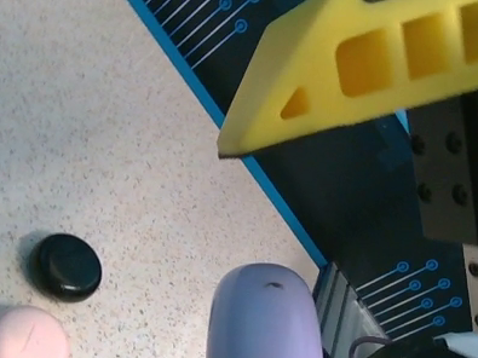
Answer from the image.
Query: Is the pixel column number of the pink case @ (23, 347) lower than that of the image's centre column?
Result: Yes
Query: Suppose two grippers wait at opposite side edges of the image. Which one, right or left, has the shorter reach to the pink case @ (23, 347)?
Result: Left
